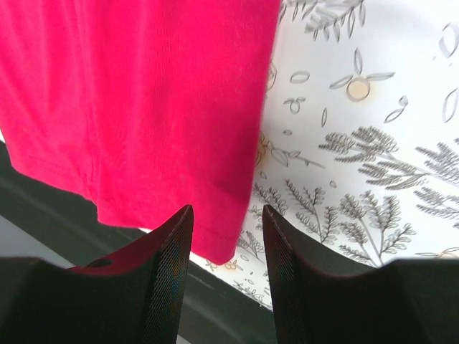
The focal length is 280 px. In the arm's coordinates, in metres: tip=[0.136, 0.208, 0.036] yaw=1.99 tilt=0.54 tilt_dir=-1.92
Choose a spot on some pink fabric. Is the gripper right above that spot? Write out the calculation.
Pink fabric: pixel (131, 99)
Going straight down, the gripper lands at: (243, 189)
Gap right in the image ≈ -0.069 m
Gap up in the image ≈ 0.048 m
Image right, in the arm's axes = (cos(yaw), sin(yaw)) = (cos(1.99), sin(1.99)) = (-0.407, 0.913)
Image up, in the arm's axes = (-sin(yaw), cos(yaw)) = (-0.913, -0.407)
Move = gap right · image right + gap up · image up = -0.069 · (-0.407, 0.913) + 0.048 · (-0.913, -0.407) = (-0.016, -0.083) m
Goal = tip + move = (0.136, 0.208) + (-0.016, -0.083) = (0.120, 0.125) m
Length of the move = √((-0.016)² + (-0.083)²) = 0.085 m
Lined up (within 0.02 m)? 0.085 ≥ 0.02, so no
